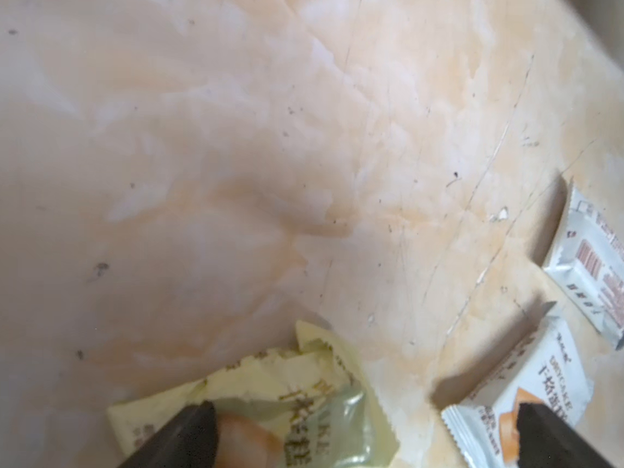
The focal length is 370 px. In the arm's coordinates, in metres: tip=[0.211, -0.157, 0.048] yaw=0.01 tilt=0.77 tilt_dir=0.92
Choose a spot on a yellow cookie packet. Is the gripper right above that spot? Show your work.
Yellow cookie packet: pixel (316, 390)
Going straight down, the gripper lands at: (337, 404)
Offset right in the image ≈ -0.006 m
Offset up in the image ≈ 0.004 m
Image right, in the arm's axes = (cos(yaw), sin(yaw)) = (cos(0.01), sin(0.01)) = (1.000, 0.010)
Image up, in the arm's axes = (-sin(yaw), cos(yaw)) = (-0.010, 1.000)
Move = offset right × image right + offset up × image up = -0.006 × (1.000, 0.010) + 0.004 × (-0.010, 1.000) = (-0.006, 0.004) m
New position = tip + move = (0.211, -0.157) + (-0.006, 0.004) = (0.205, -0.153) m
Distance to move = √((-0.006)² + 0.004²) = 0.007 m
Lined up (within 0.02 m)? 0.007 < 0.02, so yes
